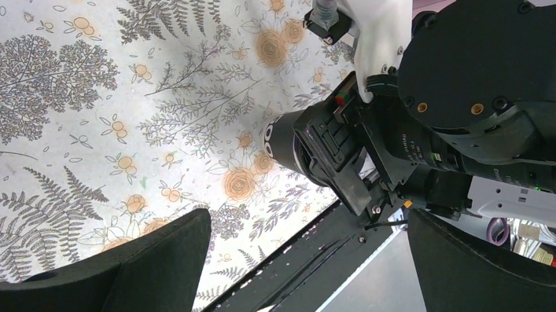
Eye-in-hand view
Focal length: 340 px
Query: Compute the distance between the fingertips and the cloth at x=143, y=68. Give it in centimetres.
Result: Approximately 28.2 cm.
